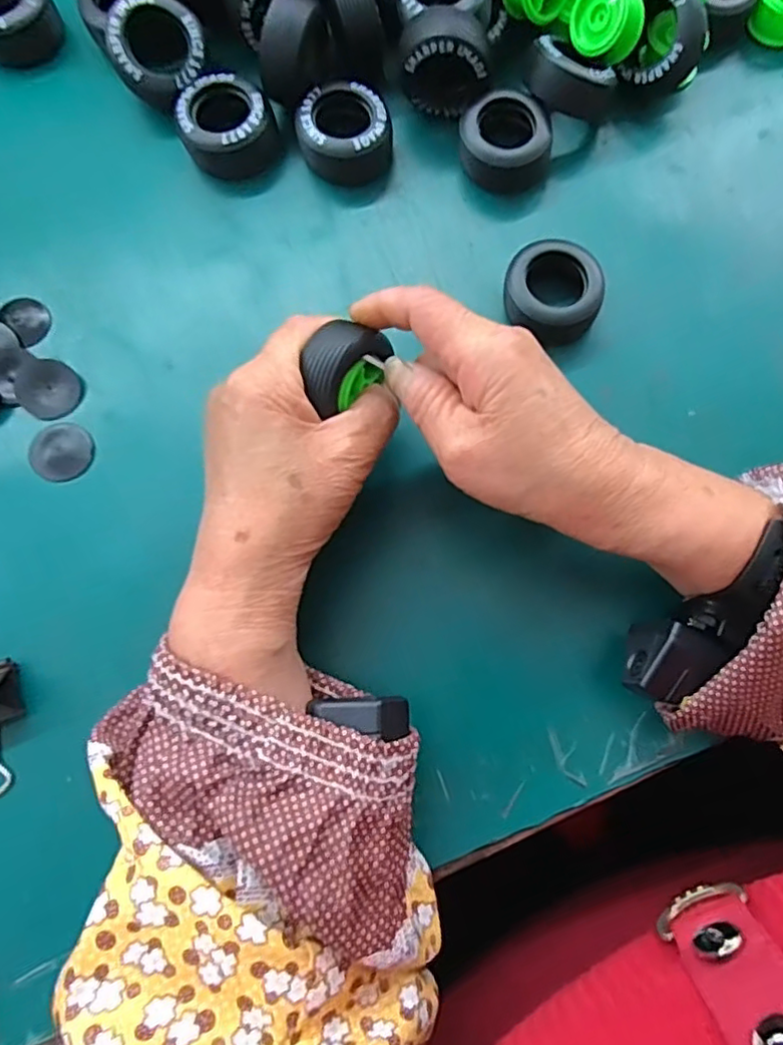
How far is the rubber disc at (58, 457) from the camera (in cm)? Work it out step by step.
Opposite edges: (27, 453), (95, 453)
Actual span ≈ 3.2 cm
Span in the image = 95 - 27 = 68 px
Focal length ≈ 630 px
Depth = focal length × actual span / span in the image = 630 × 3.2 / 68 = 29.6 cm
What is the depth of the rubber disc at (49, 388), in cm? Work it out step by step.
Opposite edges: (13, 388), (84, 388)
Actual span ≈ 3.5 cm
Span in the image = 84 - 13 = 71 px
Depth = focal length × actual span / span in the image = 630 × 3.5 / 71 = 31.1 cm
